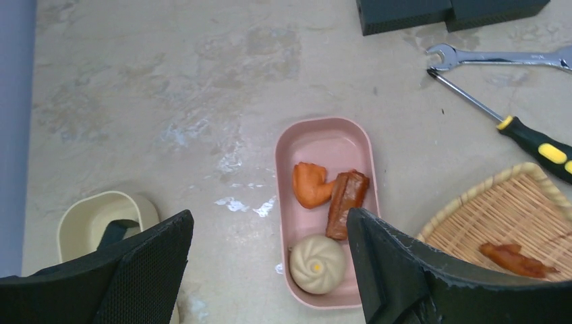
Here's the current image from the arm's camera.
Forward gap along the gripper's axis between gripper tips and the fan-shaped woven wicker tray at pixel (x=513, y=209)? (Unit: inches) Something like 2.9in.
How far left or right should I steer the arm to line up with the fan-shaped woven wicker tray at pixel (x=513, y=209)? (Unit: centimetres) Should be 23.0cm to the right.
